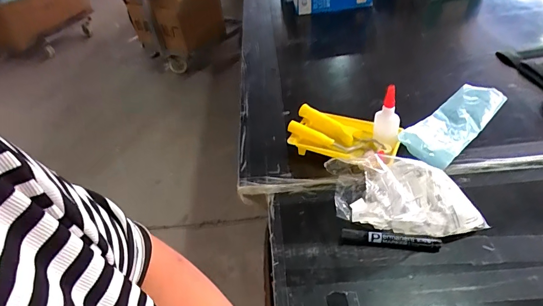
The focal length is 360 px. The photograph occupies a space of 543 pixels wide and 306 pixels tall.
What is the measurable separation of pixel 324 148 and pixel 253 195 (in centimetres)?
16.2

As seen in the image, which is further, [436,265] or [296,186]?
[296,186]

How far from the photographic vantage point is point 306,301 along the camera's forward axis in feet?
1.599

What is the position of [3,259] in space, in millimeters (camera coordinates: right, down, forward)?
(-133, 53, 177)

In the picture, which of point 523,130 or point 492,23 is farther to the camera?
point 492,23

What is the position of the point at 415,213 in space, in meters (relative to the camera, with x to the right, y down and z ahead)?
(0.208, 0.087, 0.517)

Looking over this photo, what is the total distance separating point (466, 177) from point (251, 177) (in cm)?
37.9

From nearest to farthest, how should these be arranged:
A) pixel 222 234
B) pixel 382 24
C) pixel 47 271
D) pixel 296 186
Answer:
1. pixel 47 271
2. pixel 296 186
3. pixel 382 24
4. pixel 222 234

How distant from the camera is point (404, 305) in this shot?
18.56 inches

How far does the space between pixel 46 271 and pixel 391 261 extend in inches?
17.66

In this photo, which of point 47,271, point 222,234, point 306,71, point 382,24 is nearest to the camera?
point 47,271

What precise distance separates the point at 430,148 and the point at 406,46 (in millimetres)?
597

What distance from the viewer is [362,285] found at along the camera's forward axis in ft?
1.632

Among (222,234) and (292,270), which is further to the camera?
(222,234)

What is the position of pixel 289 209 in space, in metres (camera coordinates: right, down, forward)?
(0.032, 0.098, 0.626)

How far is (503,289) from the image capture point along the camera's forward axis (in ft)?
1.554

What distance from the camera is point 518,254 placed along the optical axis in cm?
50.7

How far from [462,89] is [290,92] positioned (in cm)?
39.5

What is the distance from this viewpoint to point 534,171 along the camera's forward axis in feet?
2.025

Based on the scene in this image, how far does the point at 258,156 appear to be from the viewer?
0.706 m

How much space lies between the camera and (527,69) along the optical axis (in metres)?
0.848

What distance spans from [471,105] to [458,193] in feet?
1.033

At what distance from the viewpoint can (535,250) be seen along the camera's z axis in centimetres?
50.8
